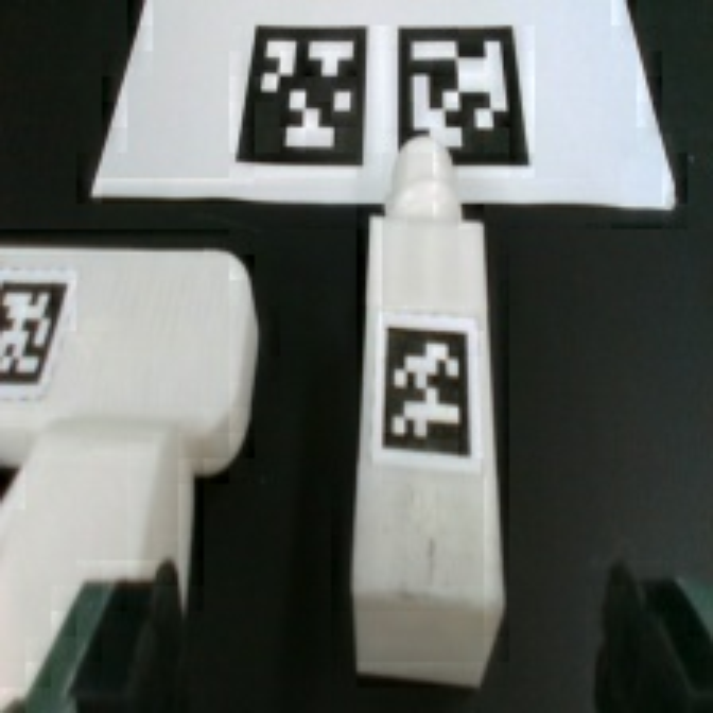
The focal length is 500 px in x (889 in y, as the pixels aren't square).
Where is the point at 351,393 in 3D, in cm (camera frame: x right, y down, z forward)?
(-0.3, 0.7, 15.5)

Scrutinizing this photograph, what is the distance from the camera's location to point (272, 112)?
0.655 ft

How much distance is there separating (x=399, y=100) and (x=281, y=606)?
4.77 inches

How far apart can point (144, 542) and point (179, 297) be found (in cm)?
4.6

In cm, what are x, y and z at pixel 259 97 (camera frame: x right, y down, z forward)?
(-4.1, -5.8, 20.3)

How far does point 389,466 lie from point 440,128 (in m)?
0.106

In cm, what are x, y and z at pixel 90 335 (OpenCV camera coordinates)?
(-7.4, -0.2, 13.8)

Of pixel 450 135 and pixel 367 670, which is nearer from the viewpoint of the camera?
pixel 367 670

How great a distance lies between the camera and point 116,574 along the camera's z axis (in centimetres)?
10.6

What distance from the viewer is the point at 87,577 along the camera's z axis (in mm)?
105

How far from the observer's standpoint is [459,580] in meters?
0.103

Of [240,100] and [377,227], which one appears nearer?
[377,227]

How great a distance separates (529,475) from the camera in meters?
0.144

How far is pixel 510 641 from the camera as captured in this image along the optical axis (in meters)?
0.129

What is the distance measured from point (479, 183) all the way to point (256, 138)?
0.085 metres

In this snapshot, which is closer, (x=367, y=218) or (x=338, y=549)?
(x=338, y=549)

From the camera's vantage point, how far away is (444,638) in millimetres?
110

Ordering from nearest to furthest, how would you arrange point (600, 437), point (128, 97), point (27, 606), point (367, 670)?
point (27, 606) < point (367, 670) < point (600, 437) < point (128, 97)

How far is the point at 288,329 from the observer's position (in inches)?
6.43

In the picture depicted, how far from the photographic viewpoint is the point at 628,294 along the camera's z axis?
0.165 meters

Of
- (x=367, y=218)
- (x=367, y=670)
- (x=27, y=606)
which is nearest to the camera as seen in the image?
(x=27, y=606)

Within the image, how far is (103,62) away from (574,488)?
204mm

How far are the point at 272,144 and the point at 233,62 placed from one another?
0.035m
